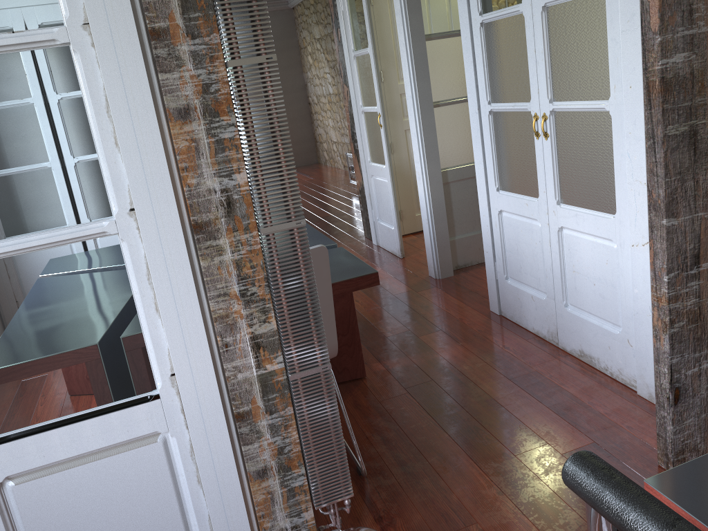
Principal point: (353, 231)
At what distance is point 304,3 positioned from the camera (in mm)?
10100

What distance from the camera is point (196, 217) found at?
1457 mm

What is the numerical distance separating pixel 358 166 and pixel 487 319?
7.56ft

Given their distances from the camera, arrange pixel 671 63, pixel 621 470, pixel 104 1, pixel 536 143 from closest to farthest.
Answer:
pixel 104 1, pixel 671 63, pixel 621 470, pixel 536 143

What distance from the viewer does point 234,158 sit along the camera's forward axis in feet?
4.79

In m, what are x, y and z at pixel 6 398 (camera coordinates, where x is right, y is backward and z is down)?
(-0.81, -1.43, 0.39)

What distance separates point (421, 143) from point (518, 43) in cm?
128

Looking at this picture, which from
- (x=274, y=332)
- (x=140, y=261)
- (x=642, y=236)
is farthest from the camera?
(x=642, y=236)

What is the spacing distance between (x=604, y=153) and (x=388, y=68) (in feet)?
9.82

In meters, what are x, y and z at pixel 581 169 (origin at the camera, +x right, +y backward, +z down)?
(0.95, -2.55, -0.26)

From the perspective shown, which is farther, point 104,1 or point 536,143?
point 536,143

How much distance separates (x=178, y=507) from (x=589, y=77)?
207 cm

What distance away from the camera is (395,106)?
520 cm

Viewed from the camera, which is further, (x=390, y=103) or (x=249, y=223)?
(x=390, y=103)

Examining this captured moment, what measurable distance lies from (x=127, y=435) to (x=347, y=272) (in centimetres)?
115

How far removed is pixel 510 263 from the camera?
3262 millimetres

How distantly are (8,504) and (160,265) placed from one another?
0.69 metres

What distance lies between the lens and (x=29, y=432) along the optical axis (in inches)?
57.2

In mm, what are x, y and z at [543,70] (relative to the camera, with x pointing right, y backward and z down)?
(814, -2624, -688)

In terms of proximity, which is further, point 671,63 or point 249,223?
point 671,63

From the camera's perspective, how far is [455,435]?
2411mm

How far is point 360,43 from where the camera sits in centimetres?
466

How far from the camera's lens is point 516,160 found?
9.84 feet
